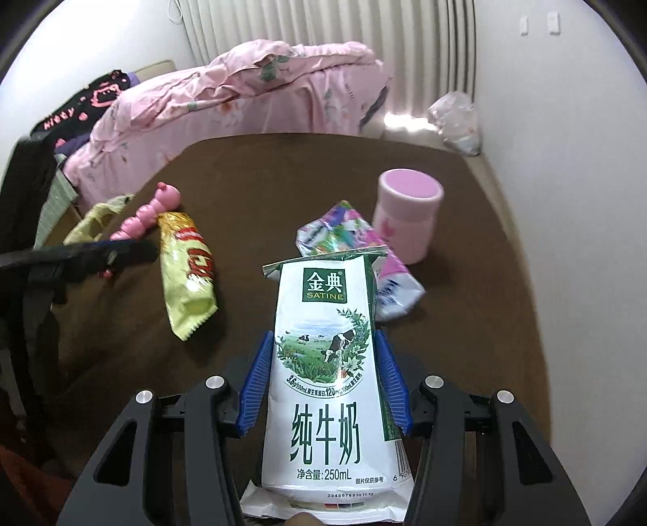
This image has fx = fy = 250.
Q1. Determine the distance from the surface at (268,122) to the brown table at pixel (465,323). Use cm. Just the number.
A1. 51.3

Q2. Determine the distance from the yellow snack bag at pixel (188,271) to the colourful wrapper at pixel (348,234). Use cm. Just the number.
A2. 13.1

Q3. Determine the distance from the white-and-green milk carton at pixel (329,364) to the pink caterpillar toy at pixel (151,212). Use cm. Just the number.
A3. 27.3

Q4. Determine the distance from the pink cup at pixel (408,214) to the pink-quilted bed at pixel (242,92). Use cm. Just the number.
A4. 48.2

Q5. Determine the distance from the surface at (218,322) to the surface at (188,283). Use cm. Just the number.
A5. 3.7

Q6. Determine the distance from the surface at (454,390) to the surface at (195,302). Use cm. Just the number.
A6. 16.1

